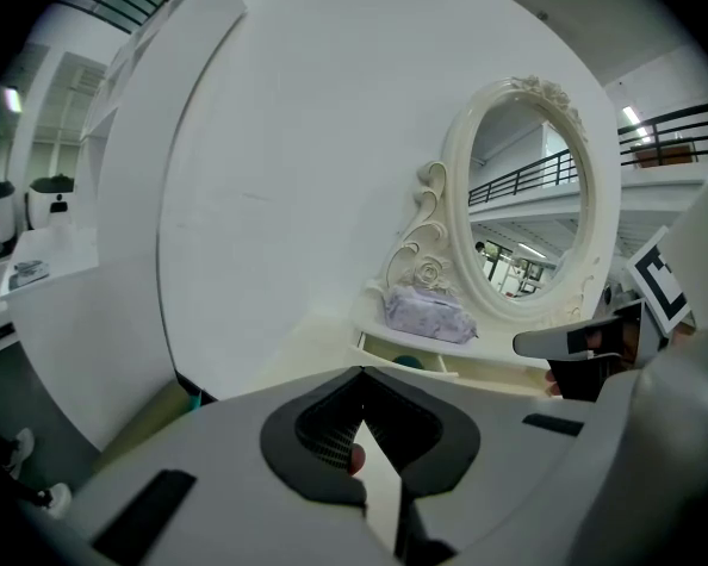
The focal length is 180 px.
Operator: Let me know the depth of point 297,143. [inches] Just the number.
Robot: 14.2
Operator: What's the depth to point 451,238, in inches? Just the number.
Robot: 13.2
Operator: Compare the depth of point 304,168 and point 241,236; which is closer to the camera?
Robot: point 304,168
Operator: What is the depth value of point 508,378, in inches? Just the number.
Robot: 13.7
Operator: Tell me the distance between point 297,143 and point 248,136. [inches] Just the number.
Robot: 6.3
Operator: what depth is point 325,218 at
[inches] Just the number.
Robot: 15.8
